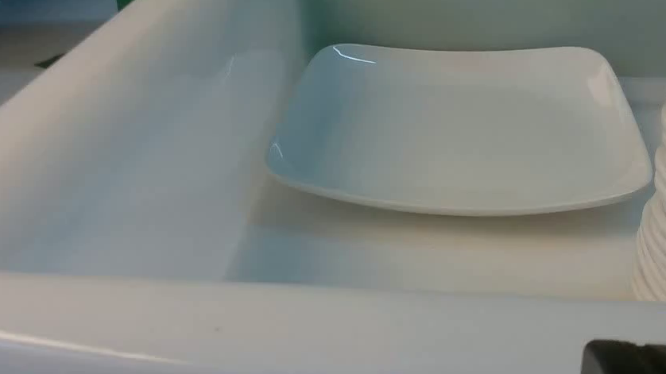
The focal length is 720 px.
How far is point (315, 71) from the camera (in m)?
0.582
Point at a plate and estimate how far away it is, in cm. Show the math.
Pixel: (423, 132)
Opposite edges: (278, 128), (639, 133)
Size in the image = √((639 − 278)² + (133 − 128)²) = 361 px
Actual size ≈ 24.2 cm
Distance = focal length × actual size / size in the image = 720 × 24.2 / 361 = 48.3 cm
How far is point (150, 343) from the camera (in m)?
0.159
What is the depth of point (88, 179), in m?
0.267
